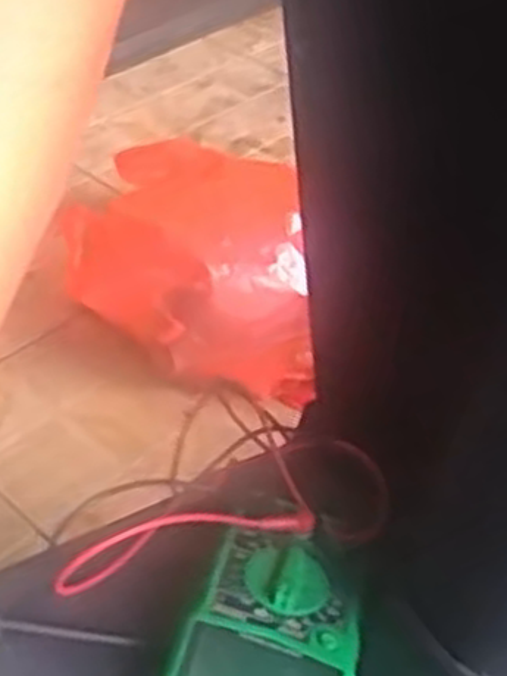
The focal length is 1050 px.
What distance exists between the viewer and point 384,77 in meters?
0.45

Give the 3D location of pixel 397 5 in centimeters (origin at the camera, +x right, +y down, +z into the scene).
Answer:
(5.9, -13.7, 43.1)

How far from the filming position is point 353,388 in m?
0.53

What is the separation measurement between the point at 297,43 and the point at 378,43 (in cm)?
4.7

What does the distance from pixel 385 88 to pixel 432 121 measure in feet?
0.09

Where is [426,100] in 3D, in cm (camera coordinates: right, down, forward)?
(7.2, -9.9, 43.8)

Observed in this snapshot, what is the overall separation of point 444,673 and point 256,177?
2.268 ft

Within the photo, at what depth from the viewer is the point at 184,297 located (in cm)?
103.1

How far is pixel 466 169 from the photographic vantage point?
43.4 centimetres

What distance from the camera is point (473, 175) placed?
0.43m

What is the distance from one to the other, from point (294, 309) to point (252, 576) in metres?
0.56

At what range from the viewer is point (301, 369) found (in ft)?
3.45

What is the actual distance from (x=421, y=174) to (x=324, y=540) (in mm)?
198

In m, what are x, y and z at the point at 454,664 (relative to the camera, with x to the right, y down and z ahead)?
(0.082, 0.133, 0.460)

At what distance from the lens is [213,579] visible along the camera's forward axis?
0.51 metres

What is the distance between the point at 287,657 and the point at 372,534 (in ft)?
0.27

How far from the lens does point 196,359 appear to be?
3.376ft

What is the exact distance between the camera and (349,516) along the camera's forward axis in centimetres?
55.0
